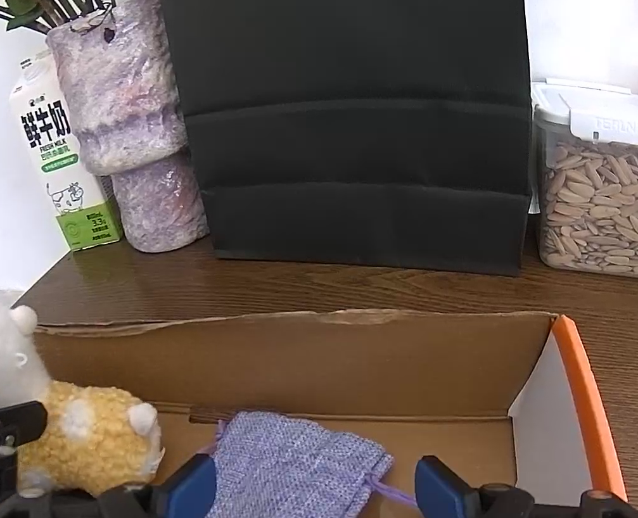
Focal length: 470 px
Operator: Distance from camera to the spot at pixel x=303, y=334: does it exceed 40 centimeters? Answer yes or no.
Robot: no
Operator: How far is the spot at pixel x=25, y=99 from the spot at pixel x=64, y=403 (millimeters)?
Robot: ~366 millimeters
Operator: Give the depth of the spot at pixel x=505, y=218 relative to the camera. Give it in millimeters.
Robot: ~306 millimeters
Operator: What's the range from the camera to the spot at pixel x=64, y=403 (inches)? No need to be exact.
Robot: ~8 inches
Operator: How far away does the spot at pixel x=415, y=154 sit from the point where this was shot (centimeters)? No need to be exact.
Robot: ~31 centimeters
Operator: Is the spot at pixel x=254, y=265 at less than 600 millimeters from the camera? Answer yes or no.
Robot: yes
